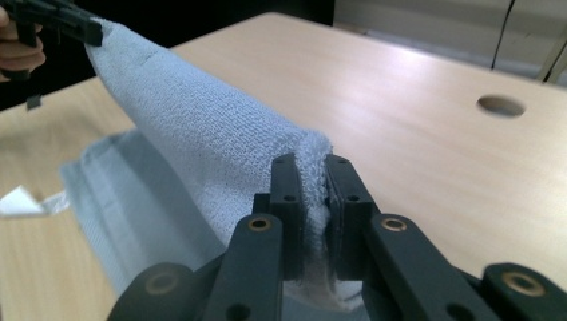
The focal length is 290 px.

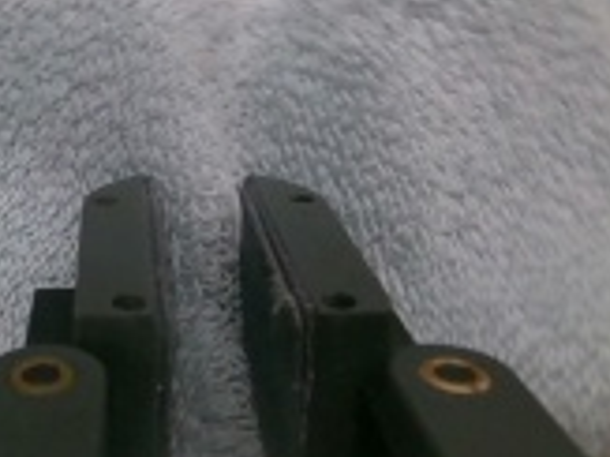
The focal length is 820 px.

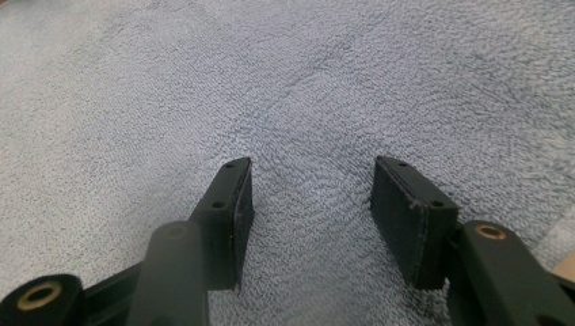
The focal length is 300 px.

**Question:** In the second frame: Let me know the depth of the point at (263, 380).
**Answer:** 9.0 cm

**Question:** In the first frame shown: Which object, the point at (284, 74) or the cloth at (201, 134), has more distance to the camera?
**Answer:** the point at (284, 74)

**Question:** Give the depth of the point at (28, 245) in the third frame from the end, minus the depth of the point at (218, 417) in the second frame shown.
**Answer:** 17.5 cm

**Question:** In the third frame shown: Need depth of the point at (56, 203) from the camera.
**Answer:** 17.7 cm

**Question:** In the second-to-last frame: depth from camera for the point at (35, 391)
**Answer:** 6.6 cm

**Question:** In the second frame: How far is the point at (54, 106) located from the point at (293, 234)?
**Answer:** 4.5 cm

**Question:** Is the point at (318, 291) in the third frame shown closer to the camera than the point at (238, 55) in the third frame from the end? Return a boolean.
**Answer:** true

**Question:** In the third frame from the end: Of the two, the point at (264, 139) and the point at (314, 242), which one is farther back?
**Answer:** the point at (264, 139)

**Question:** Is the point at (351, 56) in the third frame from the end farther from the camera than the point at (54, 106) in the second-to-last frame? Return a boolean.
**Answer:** true

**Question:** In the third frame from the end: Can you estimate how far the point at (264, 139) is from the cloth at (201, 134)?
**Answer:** 5.1 cm

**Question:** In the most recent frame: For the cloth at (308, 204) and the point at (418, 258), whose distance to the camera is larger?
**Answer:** the cloth at (308, 204)

